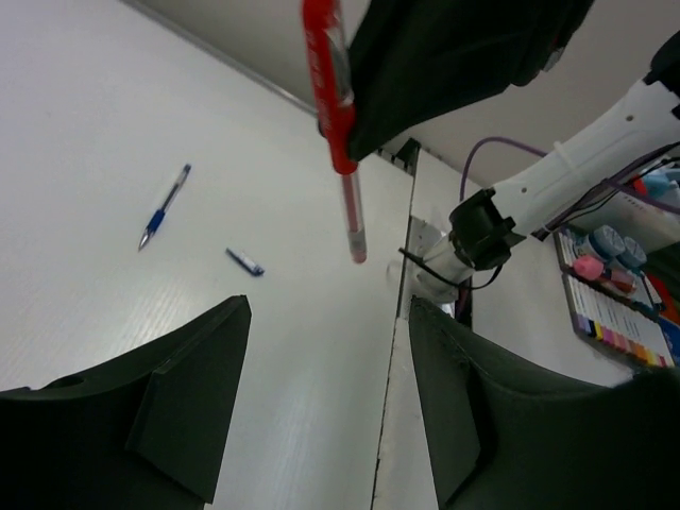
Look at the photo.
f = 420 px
Q: If you faced the camera, which of your ears, left or right, would be nearer to the blue pen near (159, 215)?
A: right
Q: If a printer prints this photo starting from its top edge, which of the red pen near (322, 16) or the blue pen near (159, 215) gets printed first?
A: the red pen
Q: Which of the red pen near (322, 16) or the blue pen near (159, 215) does not have the other one to its right, from the camera's view?
A: the red pen
Q: Would the red pen near (322, 16) take up more of the picture if it were relocated to the blue pen near (159, 215)'s position?
A: no
